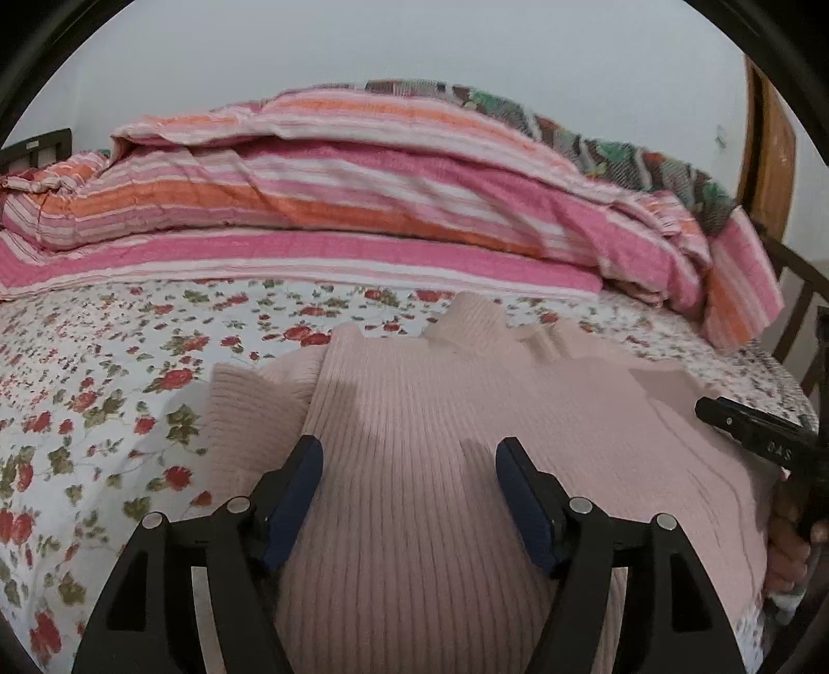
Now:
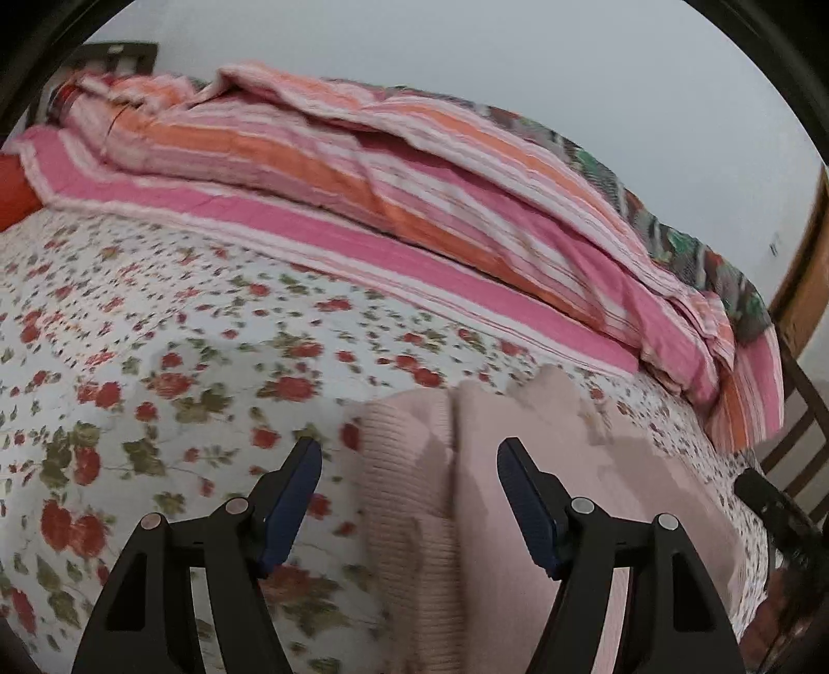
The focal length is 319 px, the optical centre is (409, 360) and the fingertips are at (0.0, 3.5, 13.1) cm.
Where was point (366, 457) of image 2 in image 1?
[210, 423]
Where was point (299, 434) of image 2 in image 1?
[174, 416]
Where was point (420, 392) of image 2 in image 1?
[293, 353]
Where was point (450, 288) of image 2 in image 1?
[355, 256]
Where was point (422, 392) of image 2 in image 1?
[294, 350]
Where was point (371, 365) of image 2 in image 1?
[256, 342]
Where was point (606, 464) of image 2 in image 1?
[572, 390]
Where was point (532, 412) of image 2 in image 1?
[445, 347]
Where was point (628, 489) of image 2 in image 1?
[604, 414]
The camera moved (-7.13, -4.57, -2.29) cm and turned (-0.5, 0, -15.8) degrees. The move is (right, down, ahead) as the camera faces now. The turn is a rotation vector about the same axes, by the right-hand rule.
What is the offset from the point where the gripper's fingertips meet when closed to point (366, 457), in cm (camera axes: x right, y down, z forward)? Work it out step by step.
In image 1: (210, 423)
Lens distortion: too large to triangulate
Depth by eye ≈ 15.1 cm
Right of the camera ≈ -2.1 cm
Down from the camera ≈ 4.8 cm
Offset = (right, down, depth) − fingertips = (-2.1, 4.8, 15.1) − (0.0, 3.5, 13.1) = (-2.1, 1.3, 2.0) cm
Between the fingers? no
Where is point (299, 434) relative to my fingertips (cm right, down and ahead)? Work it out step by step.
In image 1: (174, 416)
Lens distortion: too large to triangulate
Depth by eye ≈ 15.7 cm
Right of the camera ≈ -5.8 cm
Down from the camera ≈ 3.9 cm
Offset = (right, down, depth) − fingertips = (-5.8, 3.9, 15.7) − (0.0, 3.5, 13.1) = (-5.8, 0.4, 2.6) cm
Between the fingers? no
